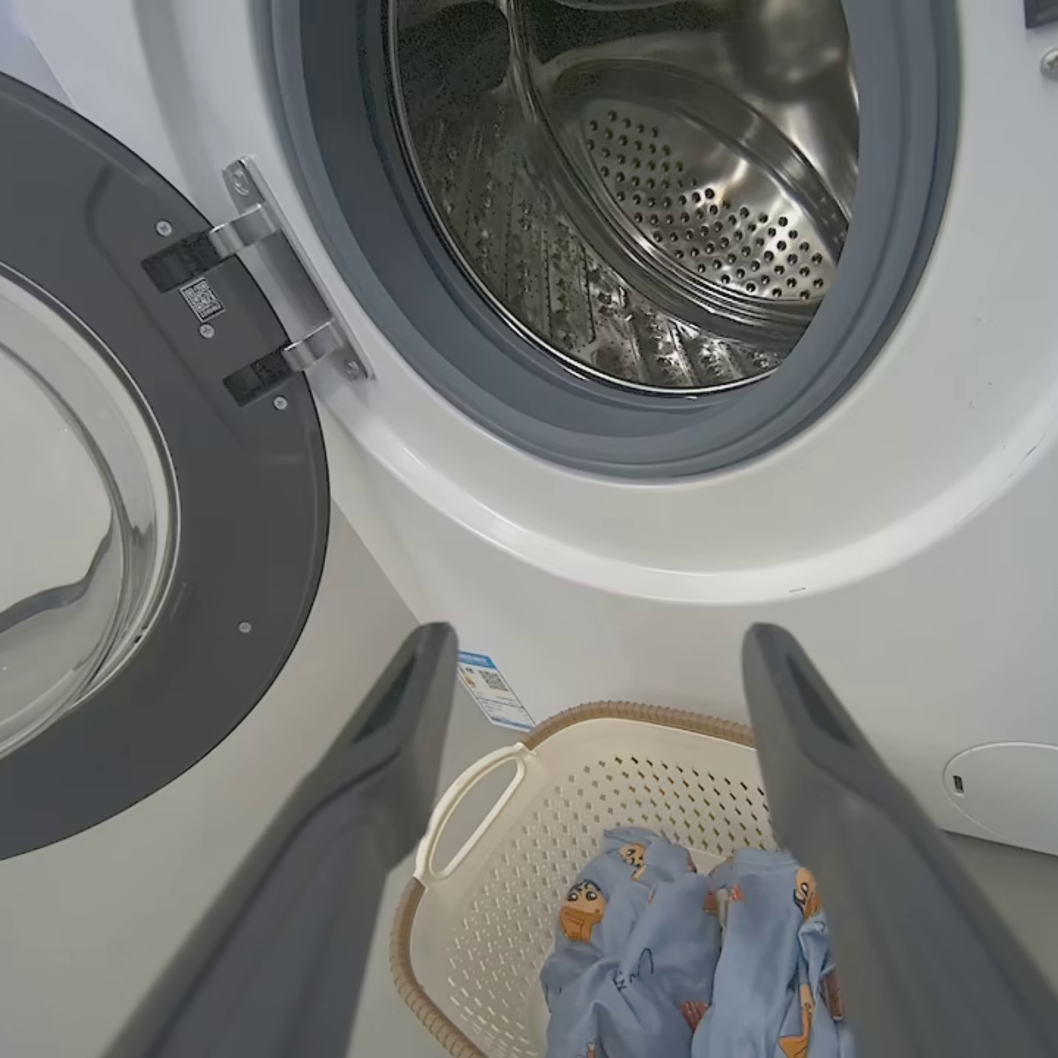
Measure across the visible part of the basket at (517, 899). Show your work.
True size: about 22.5 cm
Endpoints: (405, 1000), (720, 720)
Size in the image = sqrt((720 - 405)^2 + (1000 - 720)^2) = 421 px
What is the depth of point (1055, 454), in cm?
24.8
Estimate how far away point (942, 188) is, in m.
0.229
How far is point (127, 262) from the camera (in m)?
0.353
